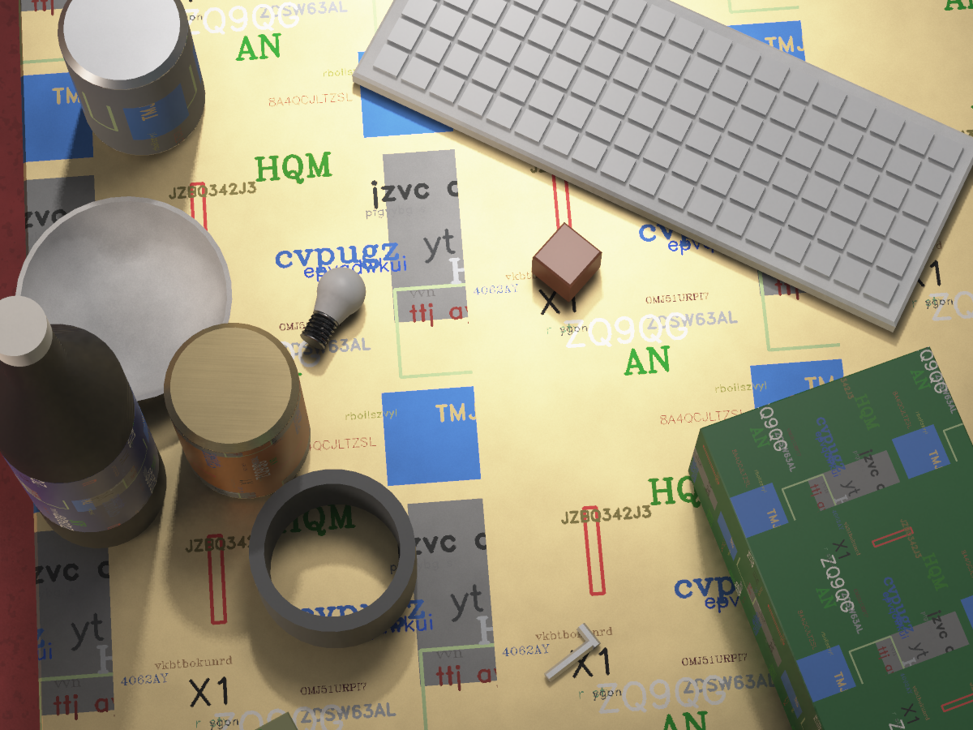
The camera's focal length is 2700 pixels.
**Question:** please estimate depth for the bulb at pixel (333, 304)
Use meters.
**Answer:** 1.57

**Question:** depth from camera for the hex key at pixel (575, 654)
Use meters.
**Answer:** 1.53

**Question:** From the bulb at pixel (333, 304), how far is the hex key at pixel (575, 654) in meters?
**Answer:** 0.25

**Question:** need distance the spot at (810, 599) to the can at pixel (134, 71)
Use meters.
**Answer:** 0.48

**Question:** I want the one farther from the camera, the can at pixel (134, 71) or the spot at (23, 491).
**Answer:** spot at (23, 491)

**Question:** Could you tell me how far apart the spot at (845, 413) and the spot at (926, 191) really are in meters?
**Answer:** 0.19

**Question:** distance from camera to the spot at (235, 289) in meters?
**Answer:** 1.60

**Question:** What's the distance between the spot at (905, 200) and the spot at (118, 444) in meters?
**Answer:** 0.50

